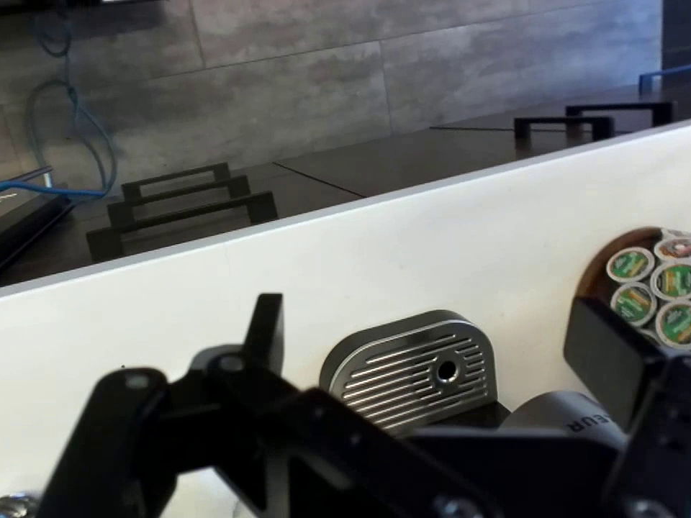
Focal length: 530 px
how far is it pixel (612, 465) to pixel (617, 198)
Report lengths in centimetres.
65.7 cm
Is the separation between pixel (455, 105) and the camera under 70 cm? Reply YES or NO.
NO
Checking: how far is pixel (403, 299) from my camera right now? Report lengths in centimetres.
60.6 cm
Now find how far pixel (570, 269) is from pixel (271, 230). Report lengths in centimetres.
37.9 cm
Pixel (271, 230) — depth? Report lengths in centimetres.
54.1 cm
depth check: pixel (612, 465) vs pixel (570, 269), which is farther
pixel (570, 269)
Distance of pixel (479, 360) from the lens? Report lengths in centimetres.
61.4 cm
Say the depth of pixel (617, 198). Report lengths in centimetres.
66.3 cm
